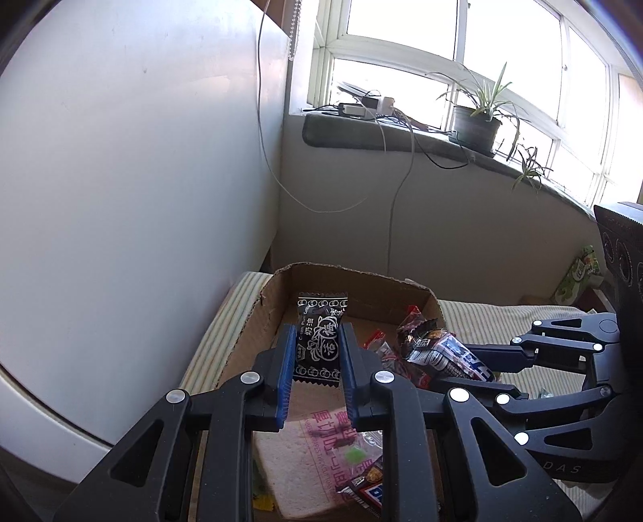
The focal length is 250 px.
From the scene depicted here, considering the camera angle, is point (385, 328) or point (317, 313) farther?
point (385, 328)

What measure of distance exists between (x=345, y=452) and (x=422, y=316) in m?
0.150

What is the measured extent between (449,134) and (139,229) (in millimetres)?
748

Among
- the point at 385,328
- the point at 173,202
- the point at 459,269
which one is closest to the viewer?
the point at 173,202

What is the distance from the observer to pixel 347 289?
0.269 metres

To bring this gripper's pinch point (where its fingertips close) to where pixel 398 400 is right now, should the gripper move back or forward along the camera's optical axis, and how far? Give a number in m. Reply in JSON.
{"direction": "back", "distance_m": 0.065}

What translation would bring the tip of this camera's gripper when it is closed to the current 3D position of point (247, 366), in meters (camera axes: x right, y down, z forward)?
(-0.056, 0.047, 0.056)

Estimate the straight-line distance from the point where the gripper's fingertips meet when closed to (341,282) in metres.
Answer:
0.139

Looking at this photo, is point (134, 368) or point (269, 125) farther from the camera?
point (269, 125)

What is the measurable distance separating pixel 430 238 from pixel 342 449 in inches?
23.93

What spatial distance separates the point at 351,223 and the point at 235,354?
0.519m

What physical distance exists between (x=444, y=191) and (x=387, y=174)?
0.157 meters

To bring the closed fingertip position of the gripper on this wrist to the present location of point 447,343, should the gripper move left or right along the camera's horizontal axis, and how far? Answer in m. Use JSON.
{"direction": "right", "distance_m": 0.079}

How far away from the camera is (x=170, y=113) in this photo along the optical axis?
14.8cm

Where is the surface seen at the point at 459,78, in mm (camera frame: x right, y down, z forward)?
(751, -988, 846)

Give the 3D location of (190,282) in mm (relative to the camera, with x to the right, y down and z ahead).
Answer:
(-137, 17, 244)

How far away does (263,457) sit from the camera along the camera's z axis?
0.418 ft

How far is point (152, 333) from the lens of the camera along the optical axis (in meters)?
0.178

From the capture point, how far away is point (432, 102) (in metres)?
1.006

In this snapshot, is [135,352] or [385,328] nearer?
[135,352]

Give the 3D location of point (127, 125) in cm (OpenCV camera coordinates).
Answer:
(-12.5, -9.3, 10.8)

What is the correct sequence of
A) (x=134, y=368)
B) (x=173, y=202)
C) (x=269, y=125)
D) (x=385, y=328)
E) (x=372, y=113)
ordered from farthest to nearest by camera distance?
(x=372, y=113) > (x=269, y=125) > (x=385, y=328) > (x=173, y=202) > (x=134, y=368)

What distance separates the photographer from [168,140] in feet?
0.518

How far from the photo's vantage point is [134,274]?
0.151m

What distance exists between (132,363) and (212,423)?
0.153 m

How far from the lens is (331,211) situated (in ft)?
2.040

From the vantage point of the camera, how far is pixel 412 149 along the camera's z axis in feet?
1.639
